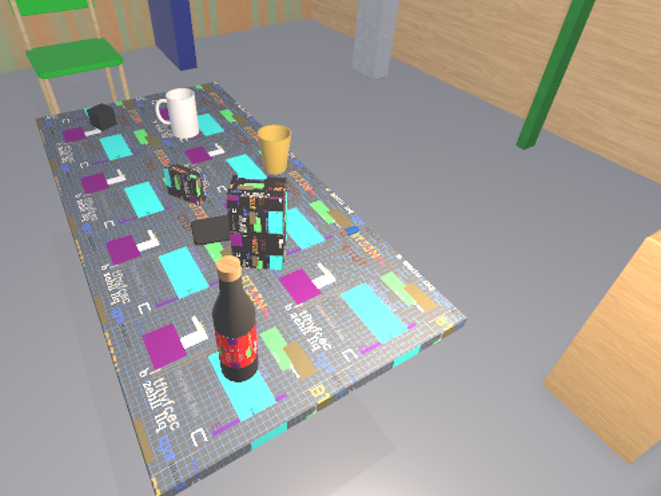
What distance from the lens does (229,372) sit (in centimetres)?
68.1

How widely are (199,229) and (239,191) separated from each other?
0.215 metres

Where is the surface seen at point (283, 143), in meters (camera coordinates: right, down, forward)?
(-0.111, -0.246, 1.041)

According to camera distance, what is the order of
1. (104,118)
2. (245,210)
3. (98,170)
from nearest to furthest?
(245,210)
(98,170)
(104,118)

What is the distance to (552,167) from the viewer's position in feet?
8.685

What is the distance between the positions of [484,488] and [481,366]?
1.333ft

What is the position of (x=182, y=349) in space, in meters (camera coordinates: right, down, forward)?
(-0.243, 0.166, 0.730)

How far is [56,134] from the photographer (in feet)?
3.852

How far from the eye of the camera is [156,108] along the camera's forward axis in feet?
3.835

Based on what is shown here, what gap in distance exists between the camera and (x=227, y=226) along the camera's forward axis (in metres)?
0.940

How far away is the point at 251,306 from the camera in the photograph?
61.6 centimetres

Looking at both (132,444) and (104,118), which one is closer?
(104,118)

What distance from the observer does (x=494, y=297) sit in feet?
6.211

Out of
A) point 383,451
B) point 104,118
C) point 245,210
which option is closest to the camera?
point 245,210

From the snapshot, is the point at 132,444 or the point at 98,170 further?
the point at 132,444

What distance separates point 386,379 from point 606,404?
65.3 cm

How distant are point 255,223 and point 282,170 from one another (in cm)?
35.0

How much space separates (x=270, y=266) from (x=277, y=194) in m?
0.168

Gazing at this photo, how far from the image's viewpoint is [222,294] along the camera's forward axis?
58.1cm

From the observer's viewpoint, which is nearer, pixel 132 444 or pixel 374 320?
pixel 374 320

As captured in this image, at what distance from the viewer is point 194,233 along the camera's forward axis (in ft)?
3.011

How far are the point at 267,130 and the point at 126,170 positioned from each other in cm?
36.7

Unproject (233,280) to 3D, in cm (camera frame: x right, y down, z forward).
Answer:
(-12.3, 4.0, 56.0)
